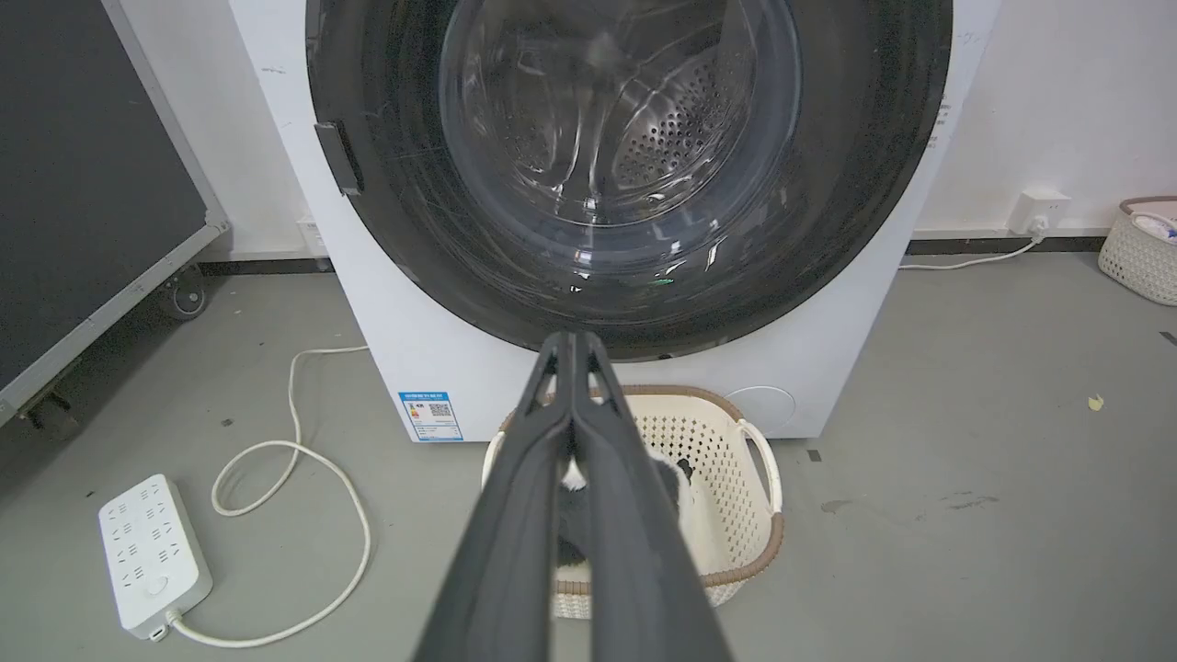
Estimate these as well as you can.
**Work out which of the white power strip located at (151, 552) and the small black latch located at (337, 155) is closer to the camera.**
small black latch

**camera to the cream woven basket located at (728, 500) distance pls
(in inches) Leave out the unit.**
20.9

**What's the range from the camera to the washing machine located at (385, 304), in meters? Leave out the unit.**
0.508

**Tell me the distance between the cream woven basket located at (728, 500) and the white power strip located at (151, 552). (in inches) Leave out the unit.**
29.7

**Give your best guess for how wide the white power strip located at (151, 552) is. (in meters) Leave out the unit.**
0.116

